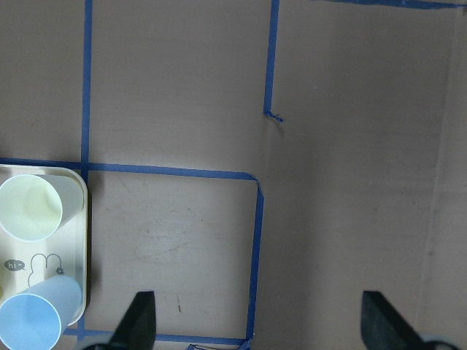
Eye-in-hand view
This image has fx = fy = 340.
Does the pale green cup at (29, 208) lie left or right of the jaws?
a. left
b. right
a
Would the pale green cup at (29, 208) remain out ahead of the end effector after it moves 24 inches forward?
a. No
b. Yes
a
